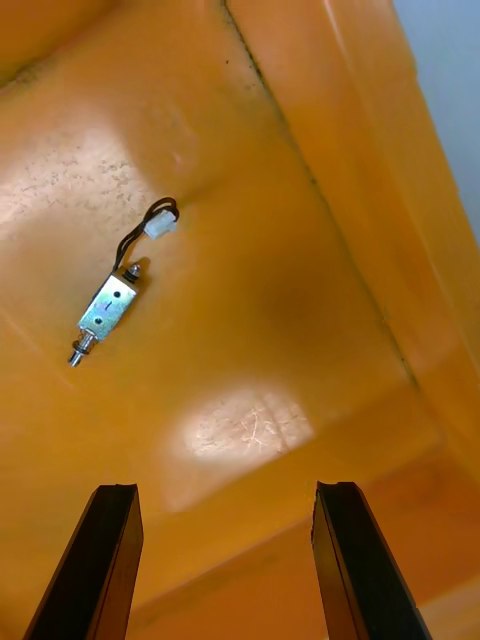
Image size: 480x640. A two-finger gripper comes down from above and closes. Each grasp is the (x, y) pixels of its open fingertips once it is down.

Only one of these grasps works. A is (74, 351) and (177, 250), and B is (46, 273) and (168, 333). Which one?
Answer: B

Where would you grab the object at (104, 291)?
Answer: [[78, 268], [157, 307]]

